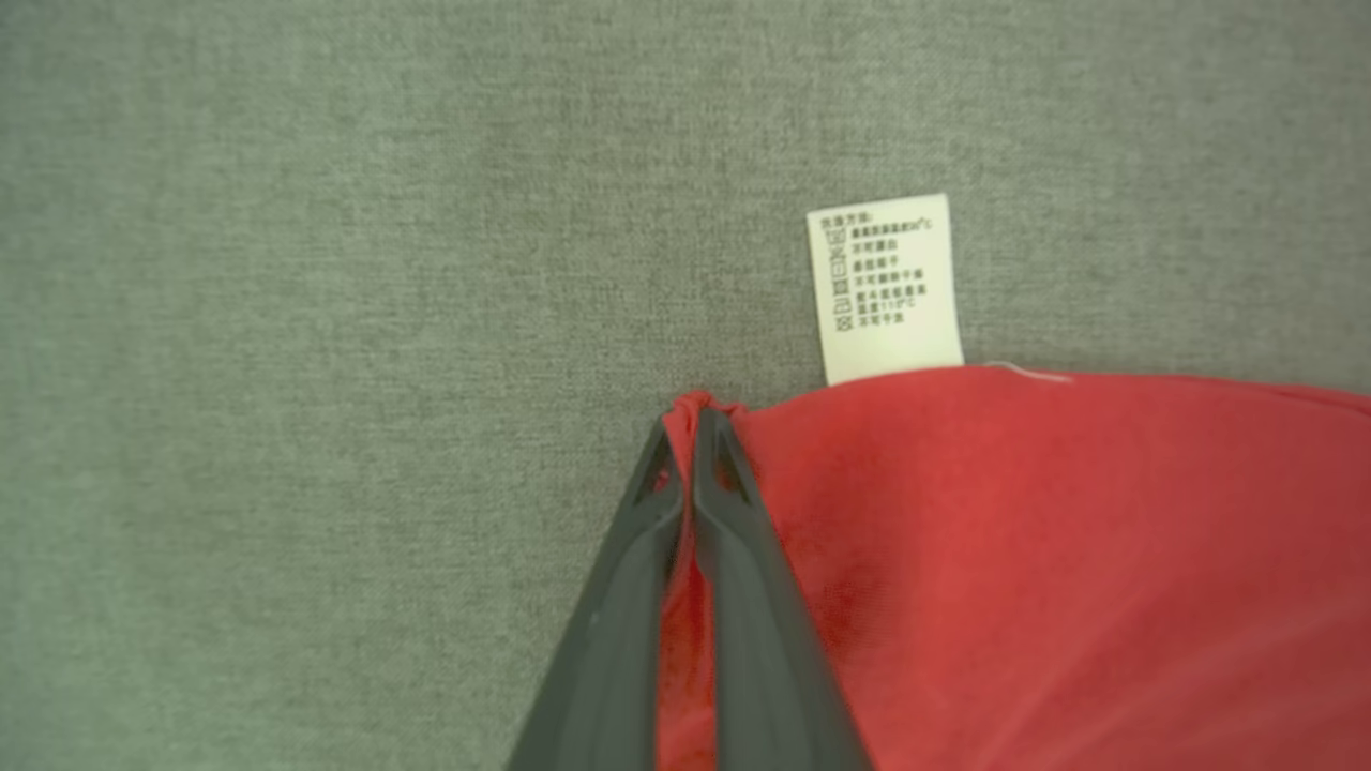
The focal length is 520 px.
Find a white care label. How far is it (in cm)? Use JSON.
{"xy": [878, 242], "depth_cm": 9.0}
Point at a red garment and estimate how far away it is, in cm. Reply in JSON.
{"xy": [1078, 547], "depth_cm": 9.5}
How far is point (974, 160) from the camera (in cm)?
8.9
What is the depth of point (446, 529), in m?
0.09
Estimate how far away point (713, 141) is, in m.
0.08
